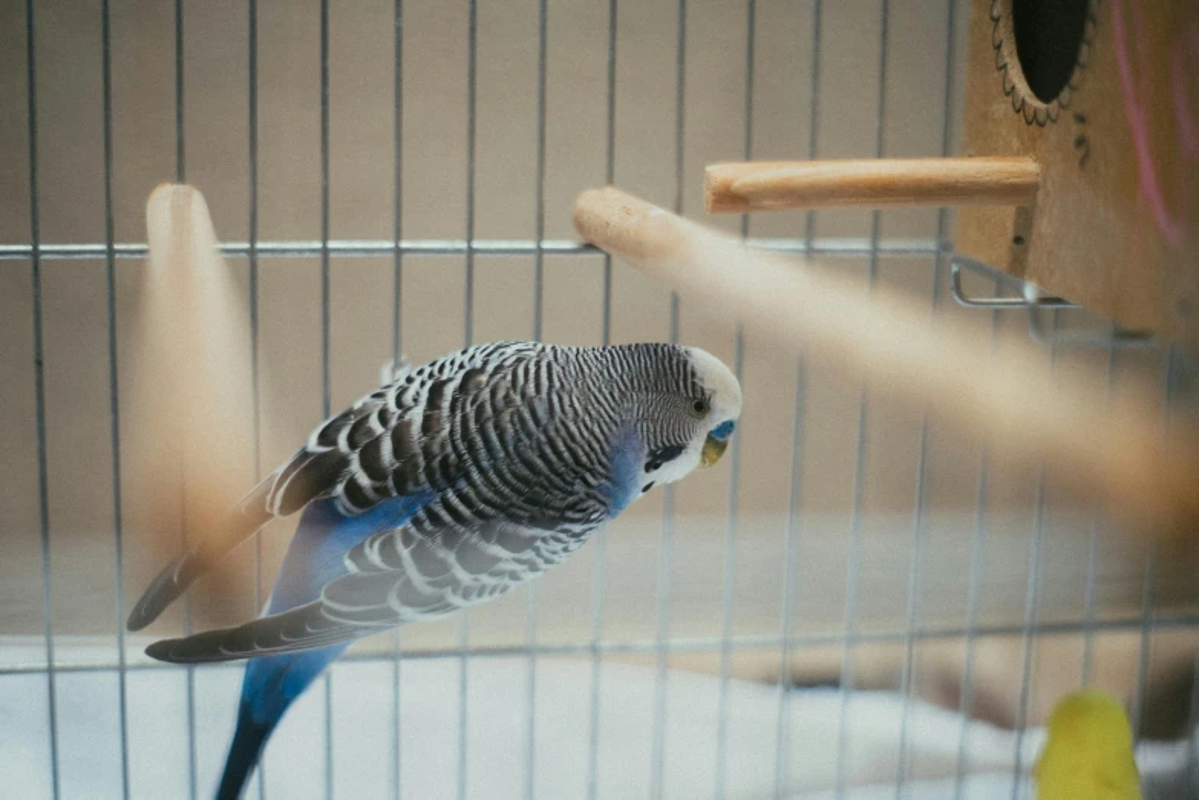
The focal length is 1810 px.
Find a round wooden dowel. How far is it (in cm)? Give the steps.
Location: (870, 183)
Endpoints: (705, 186), (1038, 180)
Span in pixels = √((1038 − 705)² + (186 − 180)²) = 333 px
Actual span ≈ 8.0 cm
Depth = focal length × actual span / span in pixels = 1810 × 8.0 / 333 = 43.5 cm
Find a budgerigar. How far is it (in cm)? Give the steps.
Location: (446, 503)
Endpoints: (166, 659), (712, 356)
Span in pixels = √((712 − 166)² + (659 − 356)²) = 624 px
Actual span ≈ 14.8 cm
Depth = focal length × actual span / span in pixels = 1810 × 14.8 / 624 = 42.9 cm
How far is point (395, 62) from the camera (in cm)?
42.3
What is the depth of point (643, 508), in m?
0.45
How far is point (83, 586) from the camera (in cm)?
43.8
